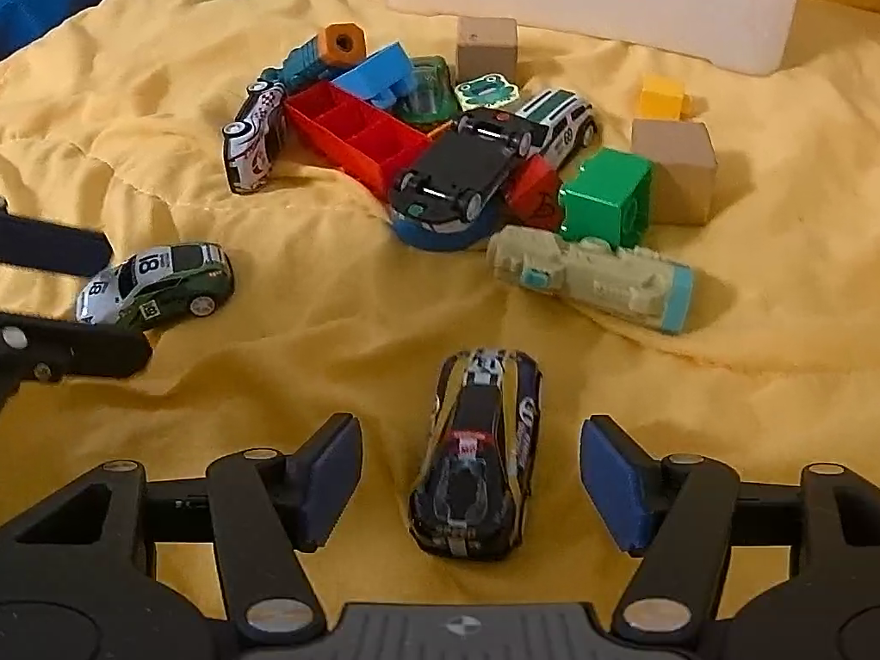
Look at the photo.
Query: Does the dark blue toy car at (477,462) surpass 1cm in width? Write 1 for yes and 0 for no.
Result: 1
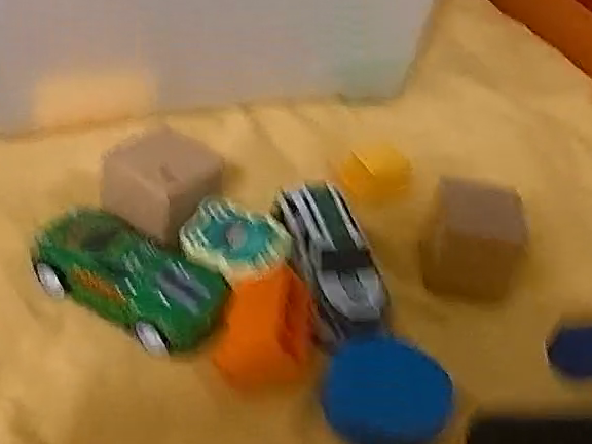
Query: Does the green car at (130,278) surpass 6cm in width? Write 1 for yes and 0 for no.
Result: 0
